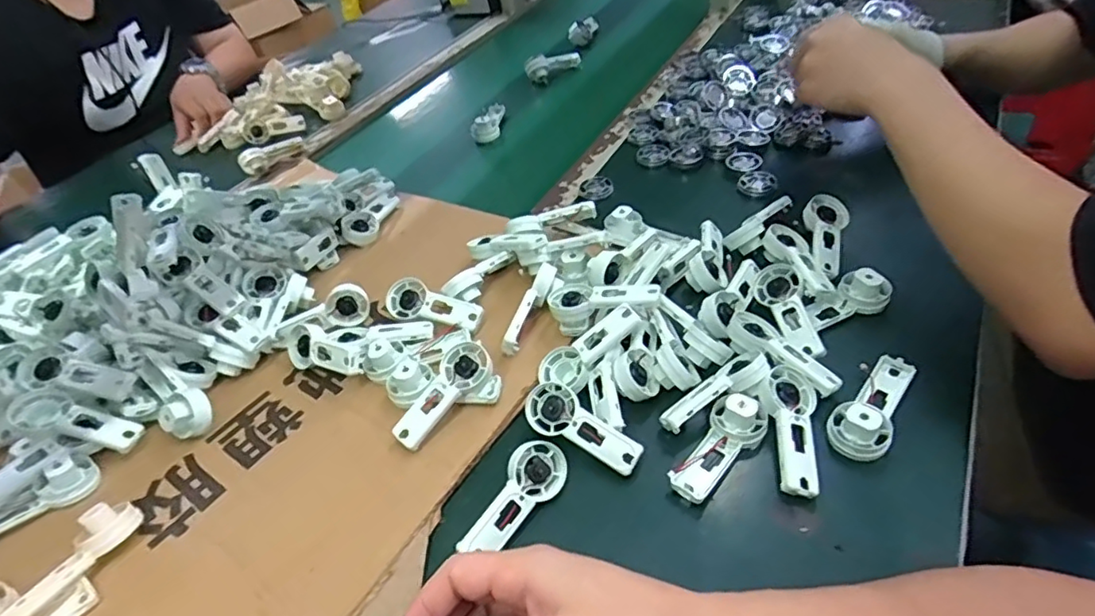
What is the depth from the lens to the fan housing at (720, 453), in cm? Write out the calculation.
Opposite edges: (754, 398), (685, 500)
Actual span across the view ~ 8.7 cm
Span in pixels = sqrt((754 - 685)**2 + (500 - 398)**2) = 123 px
Focal length ~ 590 px
Distance = focal length * actual span / span in pixels = 590 * 8.7 / 123 = 41.7 cm
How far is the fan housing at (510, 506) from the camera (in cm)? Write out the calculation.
Opposite edges: (551, 442), (484, 550)
Actual span across the view ~ 8.8 cm
Span in pixels = sqrt((551 - 484)**2 + (550 - 442)**2) = 127 px
Distance = focal length * actual span / span in pixels = 590 * 8.8 / 127 = 40.9 cm
